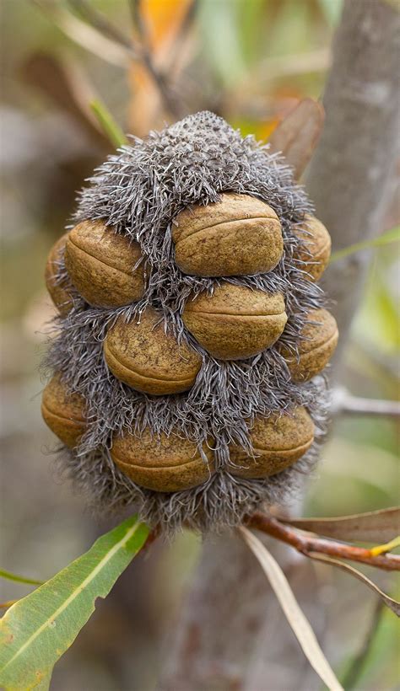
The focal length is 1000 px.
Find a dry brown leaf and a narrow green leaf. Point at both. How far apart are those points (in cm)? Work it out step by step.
Dry brown leaf: pixel (299, 134), depth ≈ 28.7 cm
Narrow green leaf: pixel (108, 124), depth ≈ 30.6 cm
Offset across the image ≈ 5.7 cm
Depth offset = 30.6 - 28.7 = 1.9 cm
Straight-line distance = √(offset across the image² + depth offset²) = √(5.7² + 1.9²) = 6.0 cm
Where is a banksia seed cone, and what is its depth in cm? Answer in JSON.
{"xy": [191, 328], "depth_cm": 24.6}
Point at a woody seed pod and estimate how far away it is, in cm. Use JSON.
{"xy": [228, 238], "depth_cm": 23.8}
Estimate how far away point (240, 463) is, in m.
0.260
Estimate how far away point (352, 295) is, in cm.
35.4
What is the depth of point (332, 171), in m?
0.332
